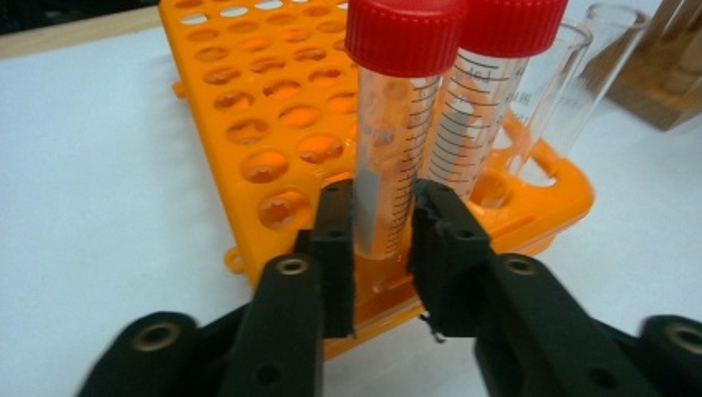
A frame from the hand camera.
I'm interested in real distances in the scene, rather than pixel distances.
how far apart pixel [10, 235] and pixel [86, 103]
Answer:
It comes to 10.6cm.
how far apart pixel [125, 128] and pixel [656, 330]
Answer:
It comes to 26.1cm.
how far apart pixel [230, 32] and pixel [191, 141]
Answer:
It comes to 6.7cm.
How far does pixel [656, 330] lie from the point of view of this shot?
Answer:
About 5.7cm.
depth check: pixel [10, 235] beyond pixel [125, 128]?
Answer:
nope
